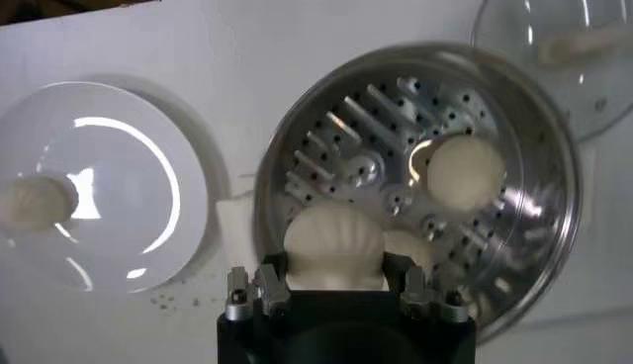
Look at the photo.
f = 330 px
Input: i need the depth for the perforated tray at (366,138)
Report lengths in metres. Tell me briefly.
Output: Seen from the camera, the perforated tray at (366,138) lies at a depth of 0.341 metres.
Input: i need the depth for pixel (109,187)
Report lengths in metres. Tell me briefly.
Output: Seen from the camera, pixel (109,187) lies at a depth of 0.485 metres.
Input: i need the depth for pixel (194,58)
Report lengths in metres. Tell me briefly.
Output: Seen from the camera, pixel (194,58) lies at a depth of 0.452 metres.
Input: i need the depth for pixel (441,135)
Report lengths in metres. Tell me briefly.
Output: Seen from the camera, pixel (441,135) lies at a depth of 0.342 metres.
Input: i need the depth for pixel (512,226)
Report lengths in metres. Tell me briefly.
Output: Seen from the camera, pixel (512,226) lies at a depth of 0.363 metres.
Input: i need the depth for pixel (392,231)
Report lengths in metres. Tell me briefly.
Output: Seen from the camera, pixel (392,231) lies at a depth of 0.356 metres.
